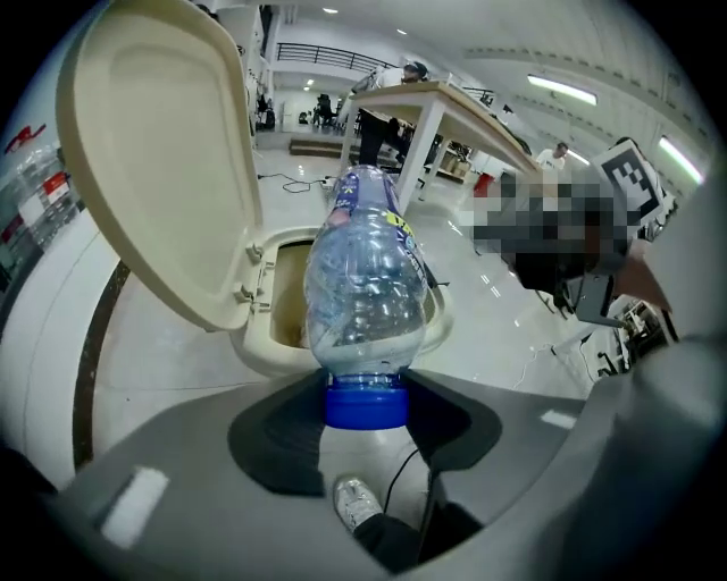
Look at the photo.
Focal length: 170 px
more remote of the spot at [471, 252] and the spot at [476, 361] - The spot at [471, 252].
distance from camera to the spot at [466, 216] - 169 cm.
the spot at [299, 180] rearward offset from the spot at [485, 380] - 75 cm.
